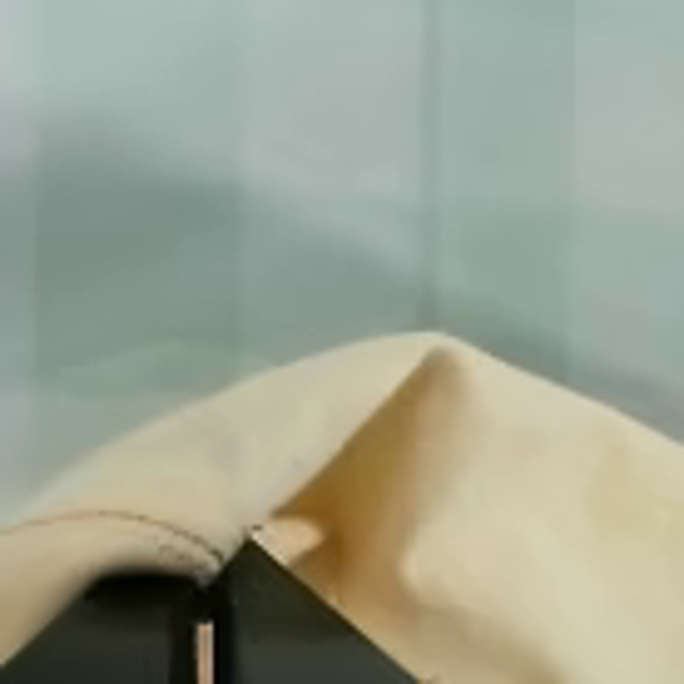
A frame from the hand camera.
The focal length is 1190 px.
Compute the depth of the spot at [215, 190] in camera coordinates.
22.0 cm from the camera.
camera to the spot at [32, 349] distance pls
It's 20.1 cm away.
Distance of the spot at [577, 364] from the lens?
About 26.4 cm.
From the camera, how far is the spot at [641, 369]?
27.3 cm.
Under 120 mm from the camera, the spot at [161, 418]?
No
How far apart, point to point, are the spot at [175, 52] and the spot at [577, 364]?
roughly 11.0 cm
